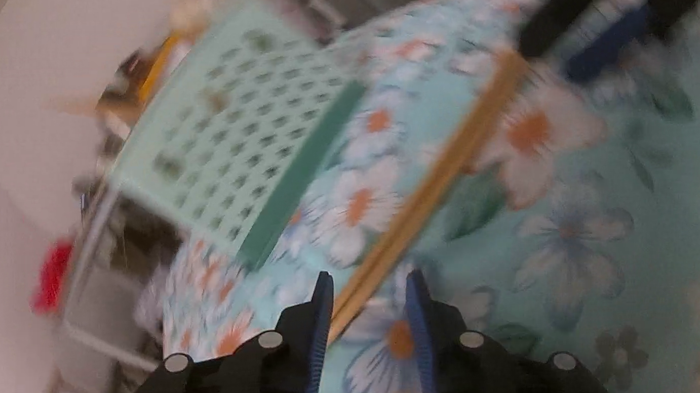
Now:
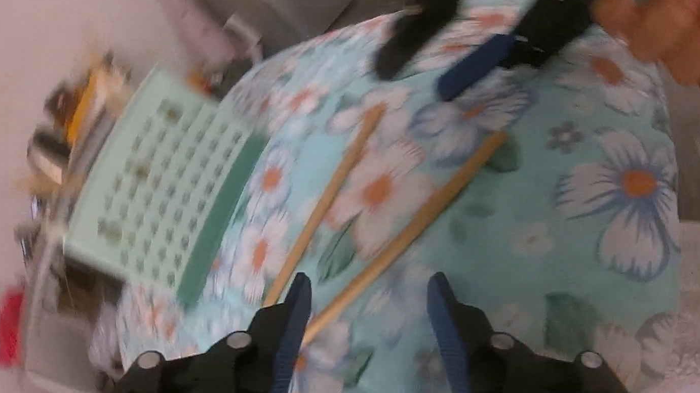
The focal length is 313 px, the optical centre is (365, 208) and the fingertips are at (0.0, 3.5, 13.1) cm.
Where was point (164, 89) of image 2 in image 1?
[255, 18]
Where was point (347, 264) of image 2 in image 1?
[489, 217]
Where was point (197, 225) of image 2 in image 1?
[278, 171]
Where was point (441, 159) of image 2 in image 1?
[604, 101]
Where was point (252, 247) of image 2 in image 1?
[348, 198]
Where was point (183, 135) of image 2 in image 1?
[271, 70]
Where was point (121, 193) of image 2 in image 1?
[188, 125]
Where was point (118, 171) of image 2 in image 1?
[188, 100]
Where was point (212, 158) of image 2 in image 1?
[304, 99]
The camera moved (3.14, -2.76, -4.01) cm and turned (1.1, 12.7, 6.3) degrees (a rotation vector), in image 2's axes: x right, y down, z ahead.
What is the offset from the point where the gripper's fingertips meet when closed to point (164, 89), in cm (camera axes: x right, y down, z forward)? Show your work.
Same point in image 1: (255, 18)
Lens distortion: too large to triangulate
Estimated depth ≈ 21.4 cm
Right of the camera ≈ -17.3 cm
Down from the camera ≈ -10.2 cm
From the fingertips = (right, down, depth) - fingertips = (-17.3, -10.2, 21.4) - (0.0, 3.5, 13.1) = (-17.3, -13.7, 8.3) cm
Is that point where the fingertips would close? no
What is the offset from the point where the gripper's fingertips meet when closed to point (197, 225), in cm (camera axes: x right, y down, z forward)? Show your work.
Same point in image 1: (278, 171)
Lens distortion: too large to triangulate
Estimated depth ≈ 25.1 cm
Right of the camera ≈ -15.0 cm
Down from the camera ≈ 1.5 cm
From the fingertips = (right, down, depth) - fingertips = (-15.0, 1.5, 25.1) - (0.0, 3.5, 13.1) = (-15.0, -2.0, 12.0) cm
Is that point where the fingertips would close? no
